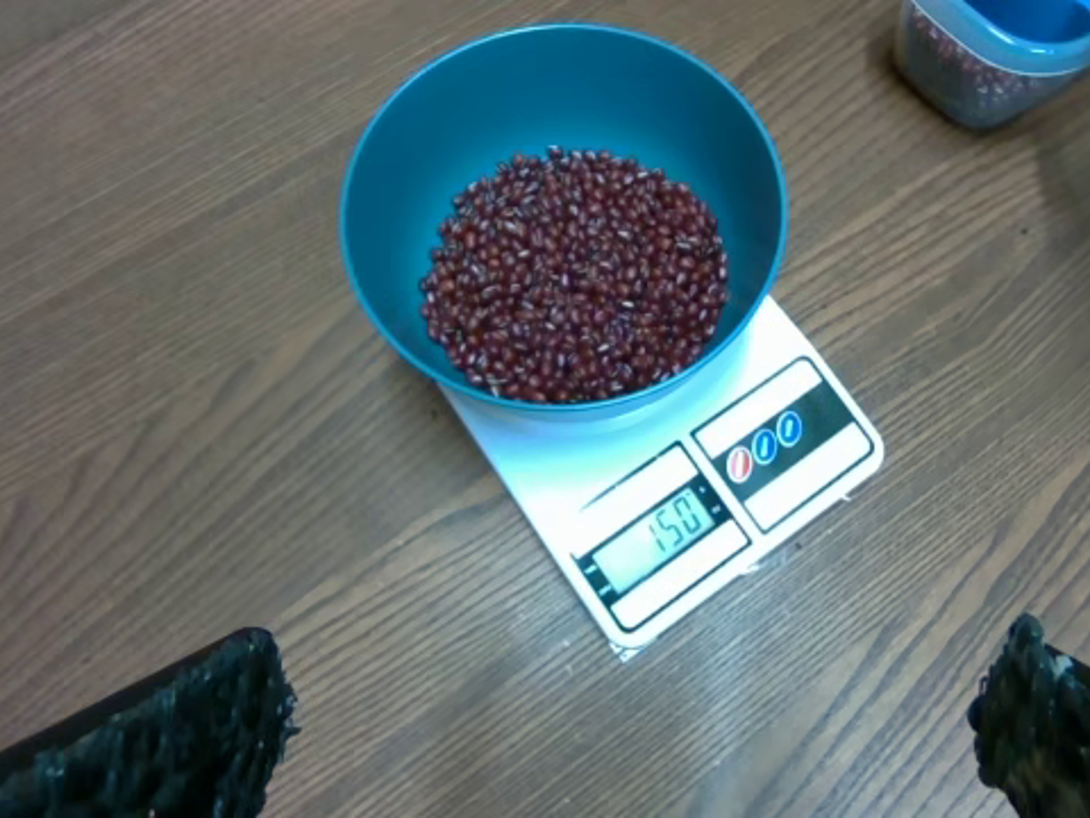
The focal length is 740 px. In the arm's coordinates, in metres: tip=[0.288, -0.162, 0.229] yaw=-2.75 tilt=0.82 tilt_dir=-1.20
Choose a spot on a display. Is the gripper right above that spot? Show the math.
Display: pixel (657, 530)
Going straight down, the gripper lands at: (632, 683)
Error right in the picture ≈ 0.009 m
Error up in the picture ≈ 0.062 m
Picture right, in the arm's axes = (cos(yaw), sin(yaw)) = (cos(-2.75), sin(-2.75)) = (-0.924, -0.382)
Picture up, in the arm's axes = (-sin(yaw), cos(yaw)) = (0.382, -0.924)
Move = error right × picture right + error up × picture up = 0.009 × (-0.924, -0.382) + 0.062 × (0.382, -0.924) = (0.015, -0.061) m
Goal = tip + move = (0.288, -0.162) + (0.015, -0.061) = (0.303, -0.223) m
Length of the move = √(0.015² + (-0.061)²) = 0.063 m
Lined up (within 0.02 m)? 0.063 ≥ 0.02, so no
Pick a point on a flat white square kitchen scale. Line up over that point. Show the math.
Flat white square kitchen scale: pixel (543, 482)
Going straight down, the gripper lands at: (632, 683)
Error right in the picture ≈ -0.040 m
Error up in the picture ≈ 0.081 m
Picture right, in the arm's axes = (cos(yaw), sin(yaw)) = (cos(-2.75), sin(-2.75)) = (-0.924, -0.382)
Picture up, in the arm's axes = (-sin(yaw), cos(yaw)) = (0.382, -0.924)
Move = error right × picture right + error up × picture up = -0.040 × (-0.924, -0.382) + 0.081 × (0.382, -0.924) = (0.068, -0.060) m
Goal = tip + move = (0.288, -0.162) + (0.068, -0.060) = (0.356, -0.222) m
Length of the move = √(0.068² + (-0.060)²) = 0.091 m
Lined up before moving (within 0.02 m)? 0.091 ≥ 0.02, so no
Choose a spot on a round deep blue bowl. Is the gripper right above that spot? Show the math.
Round deep blue bowl: pixel (396, 194)
Going straight down, the gripper lands at: (632, 683)
Error right in the picture ≈ -0.101 m
Error up in the picture ≈ 0.186 m
Picture right, in the arm's axes = (cos(yaw), sin(yaw)) = (cos(-2.75), sin(-2.75)) = (-0.924, -0.382)
Picture up, in the arm's axes = (-sin(yaw), cos(yaw)) = (0.382, -0.924)
Move = error right × picture right + error up × picture up = -0.101 × (-0.924, -0.382) + 0.186 × (0.382, -0.924) = (0.164, -0.133) m
Goal = tip + move = (0.288, -0.162) + (0.164, -0.133) = (0.452, -0.295) m
Length of the move = √(0.164² + (-0.133)²) = 0.211 m
Lined up (within 0.02 m)? 0.211 ≥ 0.02, so no
